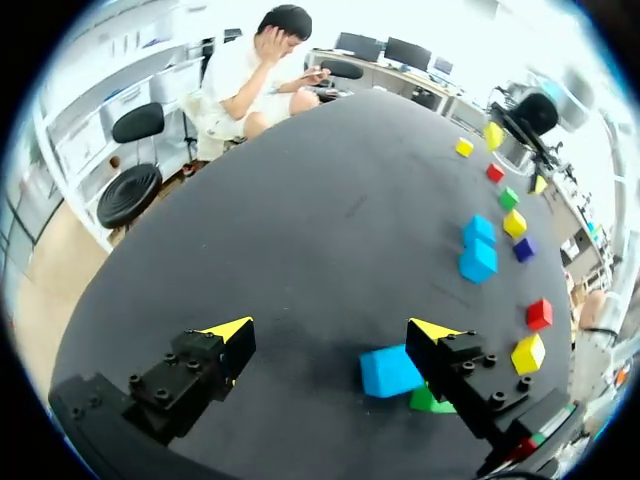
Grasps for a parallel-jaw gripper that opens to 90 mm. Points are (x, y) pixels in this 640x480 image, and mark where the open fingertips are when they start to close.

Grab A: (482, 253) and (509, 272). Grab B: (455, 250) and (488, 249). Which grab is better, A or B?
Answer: B

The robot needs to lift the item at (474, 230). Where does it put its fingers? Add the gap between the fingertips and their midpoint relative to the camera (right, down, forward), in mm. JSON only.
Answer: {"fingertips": [[455, 220], [492, 276]], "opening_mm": 82, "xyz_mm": [171, 3, 207]}

